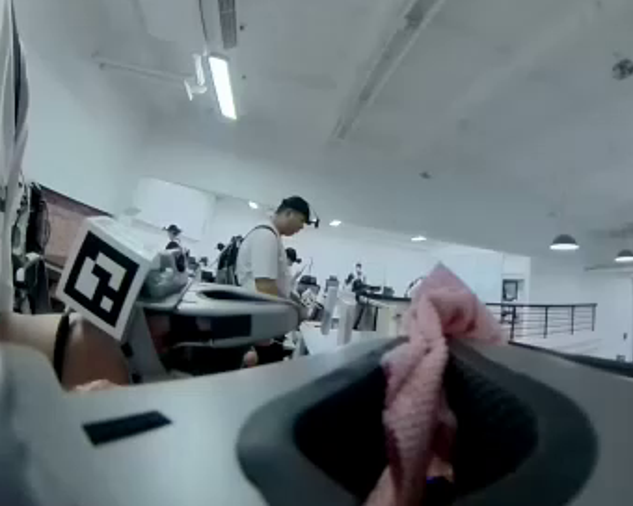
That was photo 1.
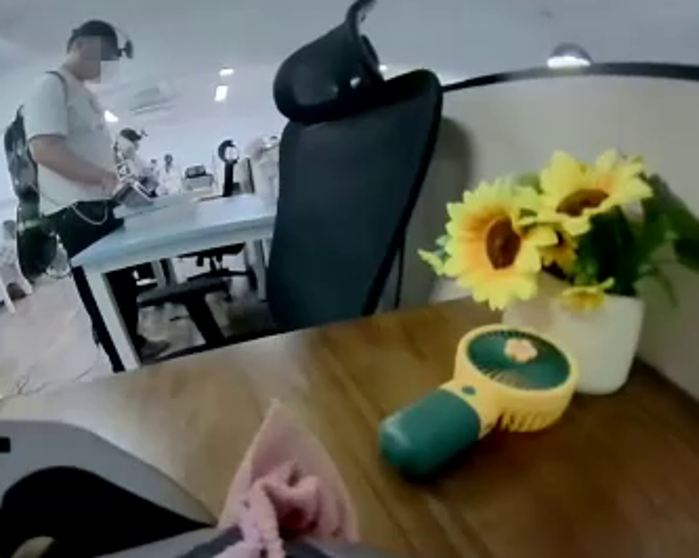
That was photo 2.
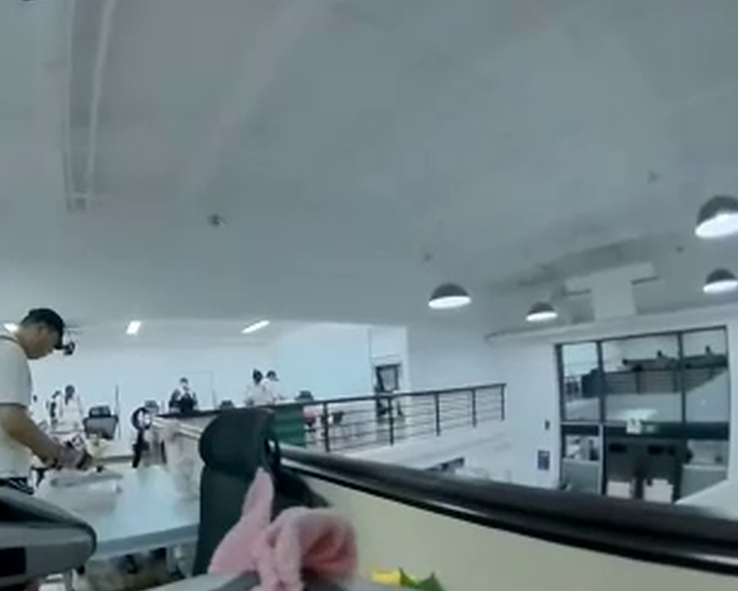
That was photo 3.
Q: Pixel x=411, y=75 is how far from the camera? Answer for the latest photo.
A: Pixel x=411, y=75 sits 2.824 m from the camera.
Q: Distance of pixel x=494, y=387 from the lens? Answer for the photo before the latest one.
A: The z-distance from the camera to pixel x=494, y=387 is 0.177 m.
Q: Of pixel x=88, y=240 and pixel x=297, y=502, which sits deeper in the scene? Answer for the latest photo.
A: Seen from the camera, of pixel x=88, y=240 and pixel x=297, y=502 the further one is pixel x=88, y=240.
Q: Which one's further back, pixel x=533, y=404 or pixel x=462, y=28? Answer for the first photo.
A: In terms of distance to the camera, between pixel x=533, y=404 and pixel x=462, y=28 the larger belongs to pixel x=462, y=28.
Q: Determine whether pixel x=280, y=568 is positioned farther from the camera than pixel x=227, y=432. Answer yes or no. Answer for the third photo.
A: no
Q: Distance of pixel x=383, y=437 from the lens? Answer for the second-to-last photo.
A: In camera coordinates, pixel x=383, y=437 has a depth of 0.162 m.
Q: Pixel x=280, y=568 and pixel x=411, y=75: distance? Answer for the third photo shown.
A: The vector from pixel x=280, y=568 to pixel x=411, y=75 has a length of 3.299 m.
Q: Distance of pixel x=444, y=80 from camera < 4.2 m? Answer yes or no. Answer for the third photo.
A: yes
